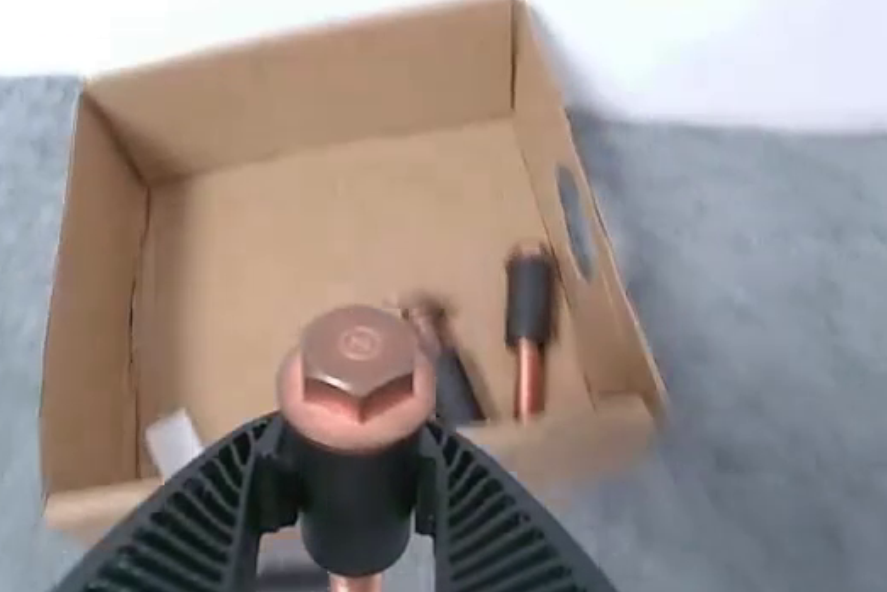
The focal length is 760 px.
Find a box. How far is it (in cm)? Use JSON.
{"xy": [263, 185], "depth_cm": 36.8}
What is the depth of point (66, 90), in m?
0.42
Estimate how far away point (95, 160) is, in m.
0.33
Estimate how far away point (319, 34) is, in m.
0.32
